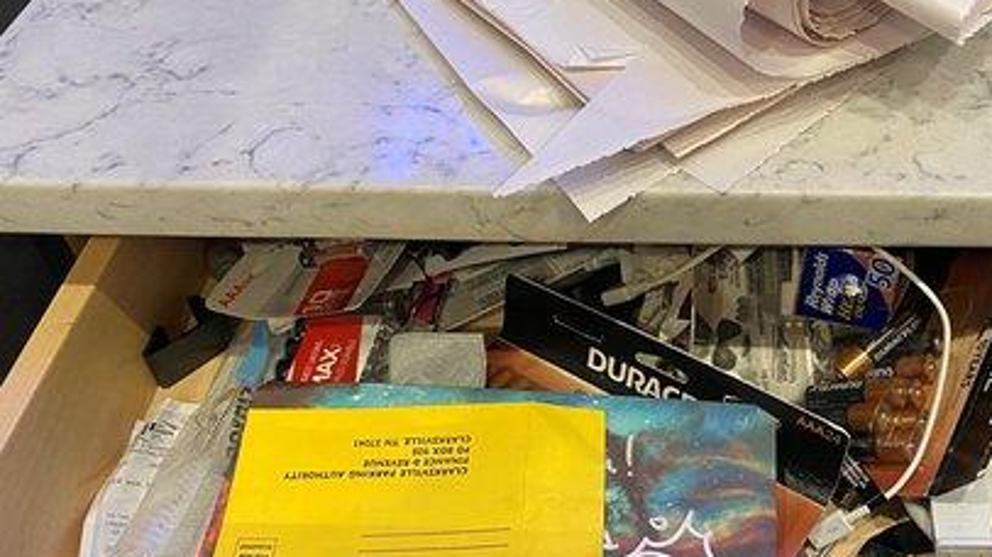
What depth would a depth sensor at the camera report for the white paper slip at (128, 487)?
Looks like 846 millimeters.

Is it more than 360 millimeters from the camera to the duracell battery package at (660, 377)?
Yes.

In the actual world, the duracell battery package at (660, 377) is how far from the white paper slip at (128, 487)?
It comes to 251 millimeters.

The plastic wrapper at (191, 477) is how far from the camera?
Around 842 millimeters.

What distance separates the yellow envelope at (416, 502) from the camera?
797 millimeters.

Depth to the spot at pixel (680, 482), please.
Approximately 809 millimeters.

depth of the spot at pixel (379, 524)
The depth is 793 millimeters.

